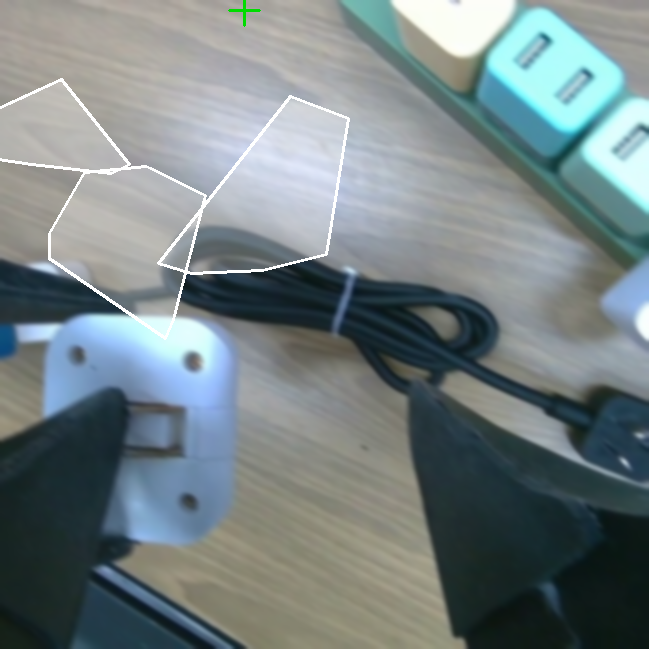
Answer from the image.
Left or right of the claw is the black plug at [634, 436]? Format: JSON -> {"answer": "right"}
